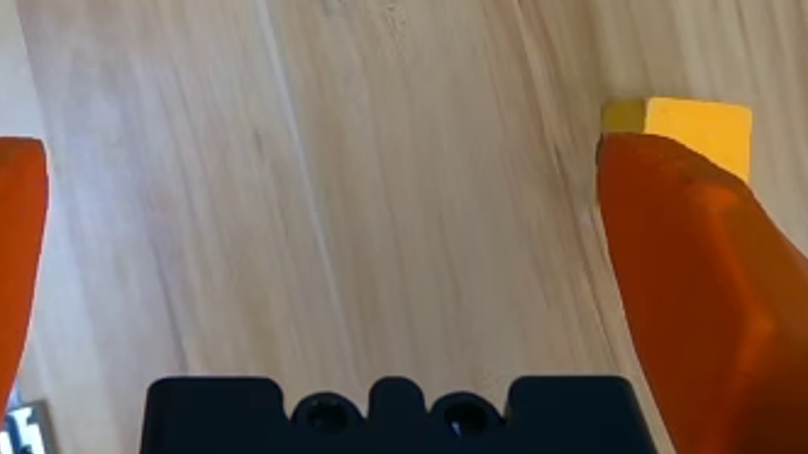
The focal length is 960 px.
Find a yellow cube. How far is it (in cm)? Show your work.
Pixel: (714, 130)
Endpoints: (620, 100), (749, 145)
Size in the image = sqrt((749 - 620)^2 + (145 - 100)^2) = 137 px
Actual size ≈ 4.7 cm
Distance from the camera = focal length * actual size / size in the image = 960 * 4.7 / 137 = 32.9 cm
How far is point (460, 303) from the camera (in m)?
0.362
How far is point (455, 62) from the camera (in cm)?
36.8
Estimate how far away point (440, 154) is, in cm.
36.6
